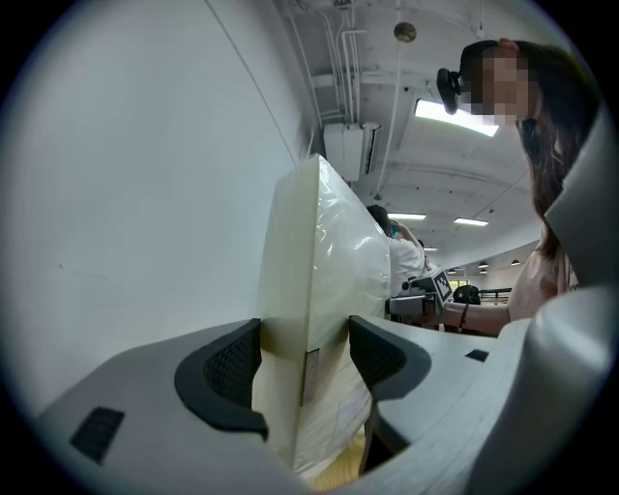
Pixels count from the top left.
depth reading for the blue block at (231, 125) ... Not in this picture.
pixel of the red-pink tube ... Not in the image.
